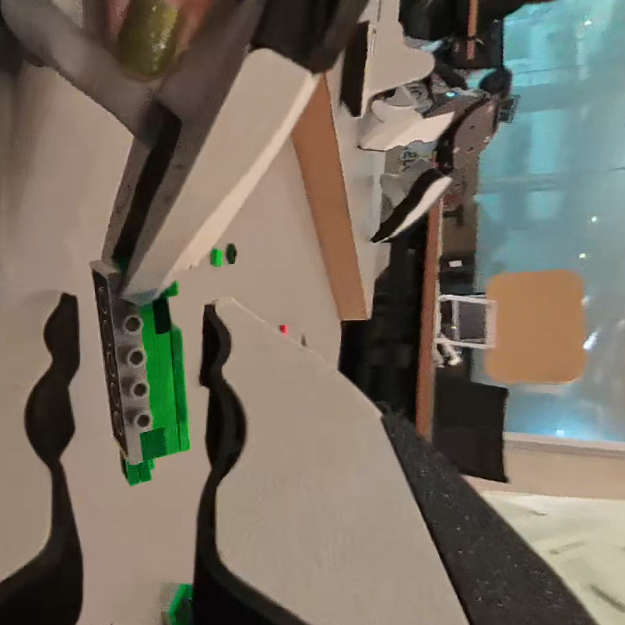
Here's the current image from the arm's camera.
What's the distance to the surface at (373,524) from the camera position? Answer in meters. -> 0.080
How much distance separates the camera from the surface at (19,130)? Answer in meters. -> 0.155
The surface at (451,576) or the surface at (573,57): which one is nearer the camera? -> surface at (451,576)
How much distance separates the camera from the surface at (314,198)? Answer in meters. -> 0.526
